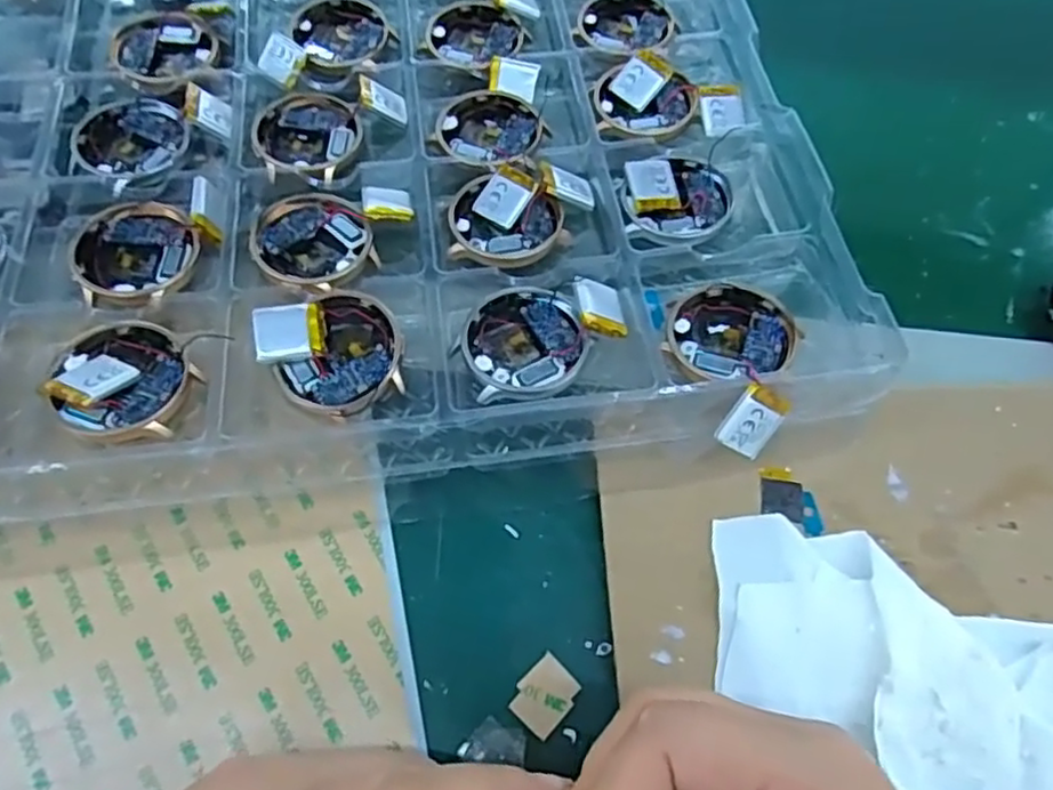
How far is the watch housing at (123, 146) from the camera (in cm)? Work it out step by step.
Opposite edges: (70, 141), (189, 141)
Physical size ≈ 4.9 cm
Size in the image = 189 - 70 = 119 px
Focal length ≈ 750 px
Depth = focal length × physical size / size in the image = 750 × 4.9 / 119 = 30.9 cm
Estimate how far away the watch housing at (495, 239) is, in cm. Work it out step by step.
Opposite edges: (447, 219), (564, 219)
Physical size ≈ 4.6 cm
Size in the image = 564 - 447 = 117 px
Depth = focal length × physical size / size in the image = 750 × 4.6 / 117 = 29.5 cm
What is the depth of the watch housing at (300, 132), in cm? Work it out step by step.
Opposite edges: (251, 138), (362, 138)
Physical size ≈ 4.7 cm
Size in the image = 362 - 251 = 111 px
Depth = focal length × physical size / size in the image = 750 × 4.7 / 111 = 31.8 cm
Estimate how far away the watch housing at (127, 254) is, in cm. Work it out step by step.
Opposite edges: (69, 252), (200, 252)
Physical size ≈ 4.8 cm
Size in the image = 200 - 69 = 131 px
Depth = focal length × physical size / size in the image = 750 × 4.8 / 131 = 27.5 cm
